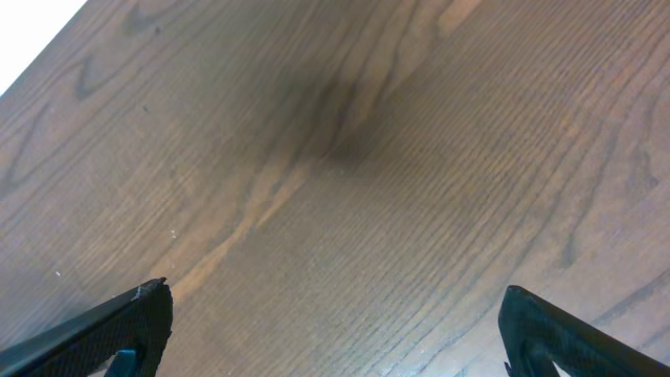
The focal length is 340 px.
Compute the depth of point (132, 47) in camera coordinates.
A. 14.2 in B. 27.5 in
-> A.
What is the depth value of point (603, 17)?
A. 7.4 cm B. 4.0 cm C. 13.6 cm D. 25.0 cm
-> D.
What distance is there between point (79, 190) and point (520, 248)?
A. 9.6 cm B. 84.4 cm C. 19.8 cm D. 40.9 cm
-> D.
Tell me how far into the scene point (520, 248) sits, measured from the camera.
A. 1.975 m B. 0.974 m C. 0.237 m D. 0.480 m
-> C.
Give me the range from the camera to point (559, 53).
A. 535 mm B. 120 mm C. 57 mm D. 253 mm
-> D.
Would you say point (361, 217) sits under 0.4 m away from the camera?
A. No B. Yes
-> B.
